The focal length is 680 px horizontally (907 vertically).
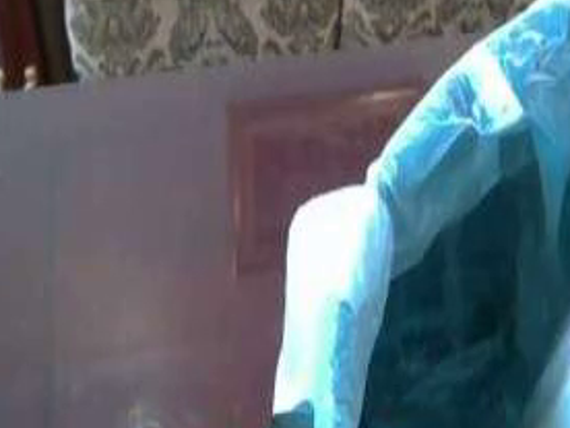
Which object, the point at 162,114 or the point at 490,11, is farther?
the point at 490,11

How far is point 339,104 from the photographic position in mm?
877

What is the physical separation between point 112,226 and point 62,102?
0.226 meters

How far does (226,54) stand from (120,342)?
710 millimetres

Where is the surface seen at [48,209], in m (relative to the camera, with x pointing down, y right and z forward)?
(-0.003, -0.262, 0.744)

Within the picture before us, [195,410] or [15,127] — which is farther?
[15,127]

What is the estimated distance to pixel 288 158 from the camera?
0.800 metres

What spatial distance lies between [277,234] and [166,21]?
62.6 centimetres

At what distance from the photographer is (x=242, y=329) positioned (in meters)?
0.631

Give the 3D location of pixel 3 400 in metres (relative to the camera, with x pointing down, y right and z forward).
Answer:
(0.122, -0.246, 0.585)

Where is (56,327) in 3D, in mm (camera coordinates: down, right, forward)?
(81, -216, 637)

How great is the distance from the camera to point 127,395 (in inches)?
23.05

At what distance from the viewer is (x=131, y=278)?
2.226 feet

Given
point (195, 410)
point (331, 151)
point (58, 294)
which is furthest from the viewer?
point (331, 151)

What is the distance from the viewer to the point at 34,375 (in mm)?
602

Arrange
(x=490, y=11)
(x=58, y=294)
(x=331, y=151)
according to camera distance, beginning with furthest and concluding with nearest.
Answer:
(x=490, y=11) > (x=331, y=151) > (x=58, y=294)

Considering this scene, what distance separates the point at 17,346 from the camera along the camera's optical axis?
623 millimetres

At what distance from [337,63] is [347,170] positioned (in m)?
0.205

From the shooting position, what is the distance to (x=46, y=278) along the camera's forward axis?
676 millimetres

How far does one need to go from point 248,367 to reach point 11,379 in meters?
0.212

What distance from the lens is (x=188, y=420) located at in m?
0.569

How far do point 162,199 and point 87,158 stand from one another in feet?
0.381
